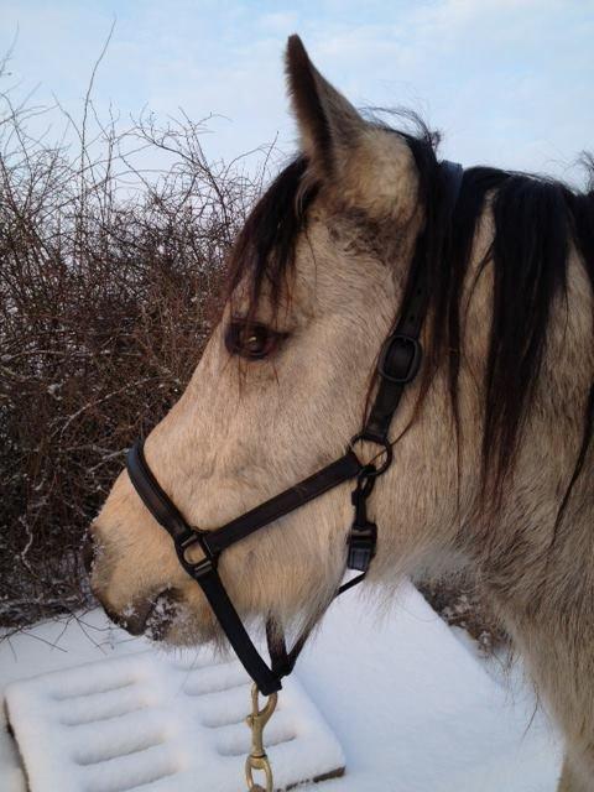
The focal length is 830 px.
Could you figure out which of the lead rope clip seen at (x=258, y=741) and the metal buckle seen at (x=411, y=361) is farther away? the lead rope clip
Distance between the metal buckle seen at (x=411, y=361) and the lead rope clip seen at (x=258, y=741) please roughly 46.6 centimeters
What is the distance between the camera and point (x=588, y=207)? roughly 80.3 centimeters
